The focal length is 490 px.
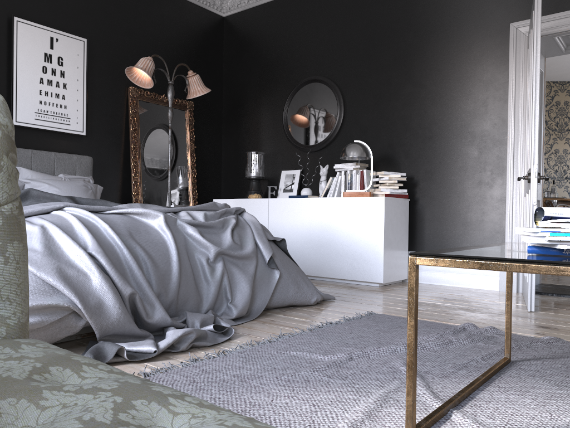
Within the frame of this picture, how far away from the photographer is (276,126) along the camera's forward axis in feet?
21.2

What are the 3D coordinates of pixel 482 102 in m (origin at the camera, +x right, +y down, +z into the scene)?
(1.94, -1.18, 4.83)

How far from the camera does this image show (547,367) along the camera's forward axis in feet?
7.31

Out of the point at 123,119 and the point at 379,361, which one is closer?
the point at 379,361

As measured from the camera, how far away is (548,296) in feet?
14.5

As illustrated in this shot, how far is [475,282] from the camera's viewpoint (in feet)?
15.9

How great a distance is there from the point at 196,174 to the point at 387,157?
255cm

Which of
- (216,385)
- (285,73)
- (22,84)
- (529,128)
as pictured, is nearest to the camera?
(216,385)

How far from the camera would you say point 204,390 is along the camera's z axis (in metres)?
1.86

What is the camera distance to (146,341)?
2.40 m

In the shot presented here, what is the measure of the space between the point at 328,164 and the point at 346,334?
135 inches

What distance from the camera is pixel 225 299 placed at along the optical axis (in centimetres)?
315

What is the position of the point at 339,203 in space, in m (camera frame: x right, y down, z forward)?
(0.56, -0.21, 5.09)

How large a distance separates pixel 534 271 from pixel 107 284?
6.24ft

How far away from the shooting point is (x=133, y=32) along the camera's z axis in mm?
5915

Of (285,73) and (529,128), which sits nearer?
(529,128)

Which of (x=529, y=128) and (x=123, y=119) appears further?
(x=123, y=119)

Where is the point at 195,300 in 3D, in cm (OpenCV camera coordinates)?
(-54, 46, 297)

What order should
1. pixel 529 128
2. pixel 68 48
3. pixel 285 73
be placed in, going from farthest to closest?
pixel 285 73 > pixel 68 48 > pixel 529 128

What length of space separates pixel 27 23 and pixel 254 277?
12.1 feet

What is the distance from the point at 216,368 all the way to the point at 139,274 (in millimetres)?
761

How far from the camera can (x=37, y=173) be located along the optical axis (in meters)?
4.74

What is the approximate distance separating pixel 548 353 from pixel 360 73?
4027 millimetres
